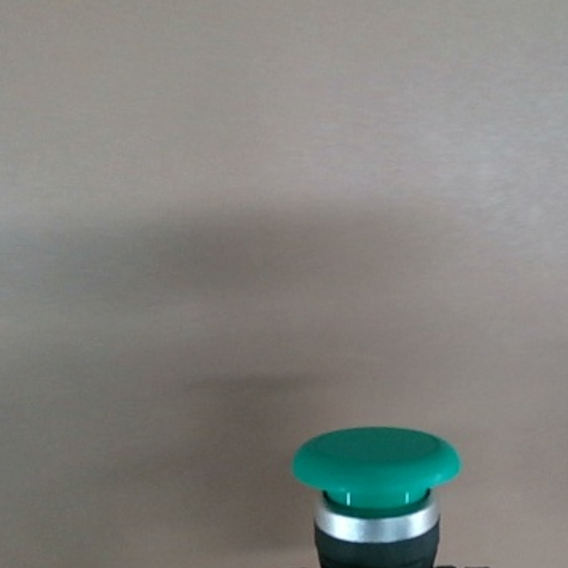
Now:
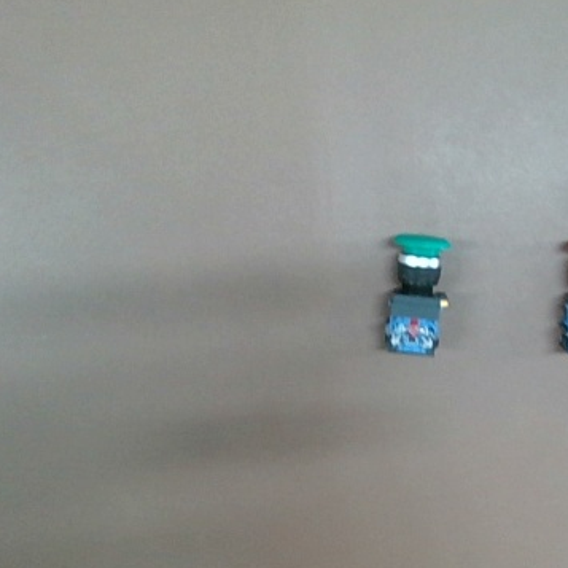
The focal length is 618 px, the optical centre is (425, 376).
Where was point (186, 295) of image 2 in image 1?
[67, 448]
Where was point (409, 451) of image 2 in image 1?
out of view
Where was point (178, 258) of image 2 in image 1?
[49, 392]
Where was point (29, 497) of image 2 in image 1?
out of view
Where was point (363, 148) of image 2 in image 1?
[349, 205]
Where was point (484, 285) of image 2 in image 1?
[552, 418]
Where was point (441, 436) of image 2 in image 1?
out of view
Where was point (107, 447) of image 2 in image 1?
out of view
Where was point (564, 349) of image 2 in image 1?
out of view
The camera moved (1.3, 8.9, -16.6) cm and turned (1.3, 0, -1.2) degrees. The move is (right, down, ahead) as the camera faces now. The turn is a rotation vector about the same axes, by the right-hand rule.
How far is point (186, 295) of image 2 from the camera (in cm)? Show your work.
Same point in image 1: (67, 448)
Lens distortion: small
With the camera's turn undone = (67, 448) rotated by (-1.3, 0, 1.2) degrees = (64, 455)
Disparity in y = 455 - 295 = 160 px
Pixels from centre = 455 - 376 = 79 px
Depth = (focal length * move down - pixels from centre * move ahead) / disparity = (618 * 8.9 - 79 * (-16.6)) / 160 = (5500.2 - (-1311.4)) / 160 = 6811.6 / 160 = 42.6 cm
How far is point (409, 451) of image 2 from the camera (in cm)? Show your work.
Same point in image 1: out of view, so can't triangulate
Depth by eye ~ 45.8 cm
